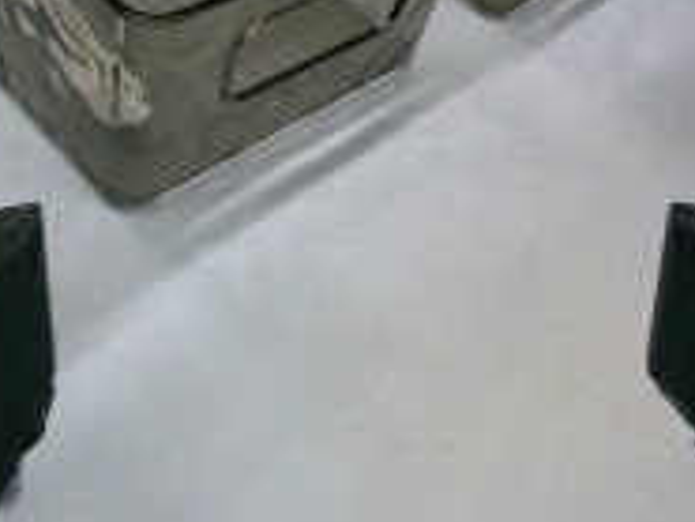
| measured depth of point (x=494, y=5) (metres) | 0.362 |
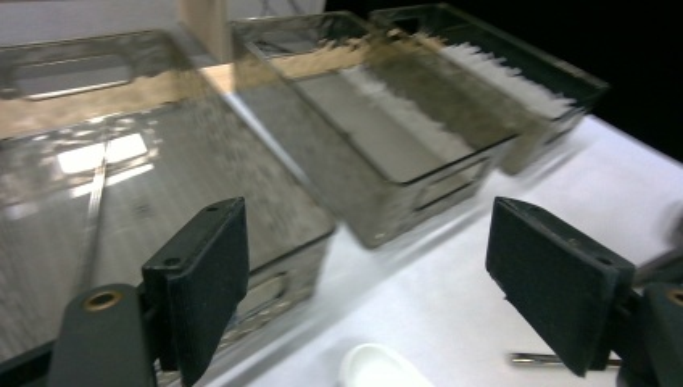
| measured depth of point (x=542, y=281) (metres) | 0.078 |
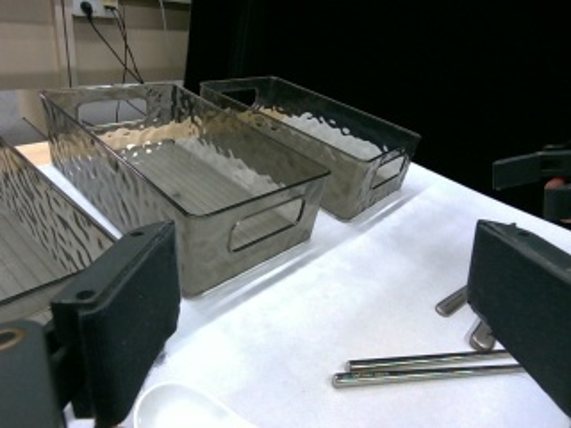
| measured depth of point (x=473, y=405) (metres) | 0.258 |
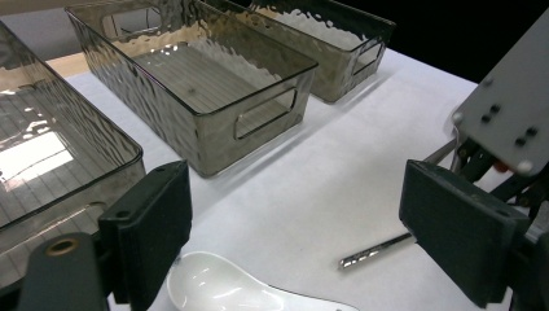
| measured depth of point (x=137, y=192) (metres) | 0.075 |
